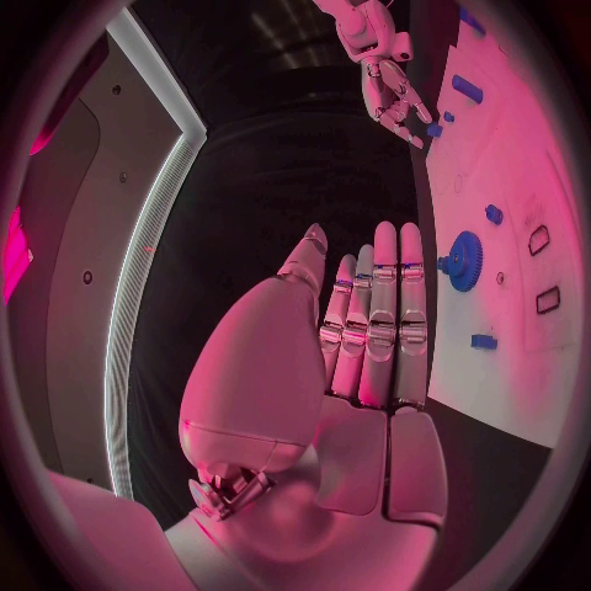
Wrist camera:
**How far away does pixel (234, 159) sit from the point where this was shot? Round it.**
93 cm

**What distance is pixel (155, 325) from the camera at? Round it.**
87 cm

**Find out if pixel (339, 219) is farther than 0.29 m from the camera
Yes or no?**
yes

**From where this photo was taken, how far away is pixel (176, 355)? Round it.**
76 cm

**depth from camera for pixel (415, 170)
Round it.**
32 cm

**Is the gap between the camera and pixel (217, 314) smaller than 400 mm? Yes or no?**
no

